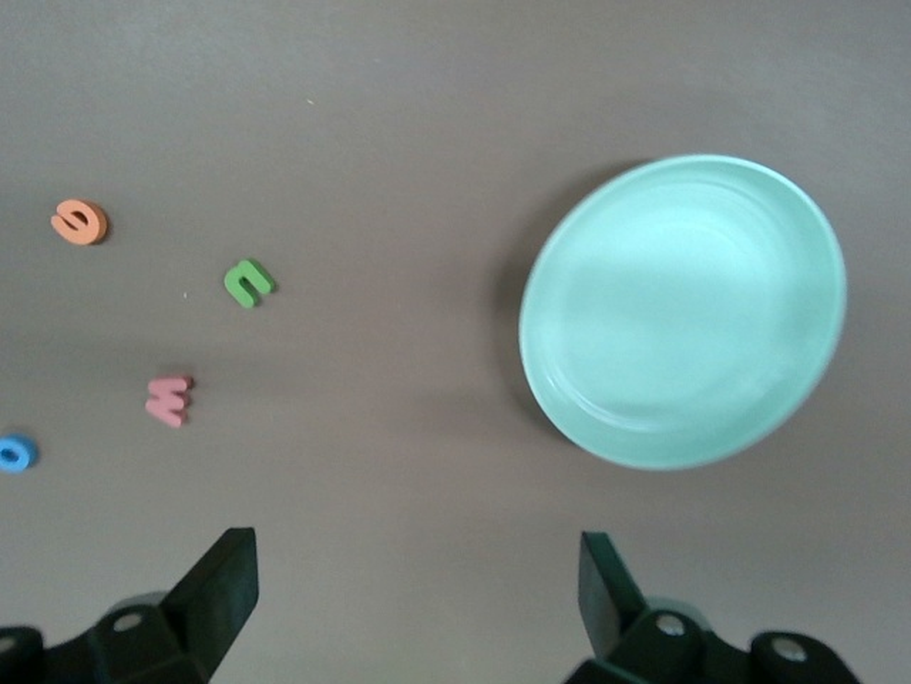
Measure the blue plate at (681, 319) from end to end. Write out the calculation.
Actual size ≈ 19.8 cm
Opposite edges: (562, 432), (802, 192)
Size in the image = √((802 - 562)² + (432 - 192)²) = 339 px
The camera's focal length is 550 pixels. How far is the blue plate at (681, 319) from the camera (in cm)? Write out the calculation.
Depth = focal length · actual size / size in the image = 550 · 19.8 / 339 = 32.1 cm
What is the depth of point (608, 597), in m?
0.118
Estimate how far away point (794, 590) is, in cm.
43.9
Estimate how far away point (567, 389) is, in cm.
36.0
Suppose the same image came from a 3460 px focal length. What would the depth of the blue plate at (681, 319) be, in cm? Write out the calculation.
Depth = focal length · actual size / size in the image = 3460 · 19.8 / 339 = 202.1 cm
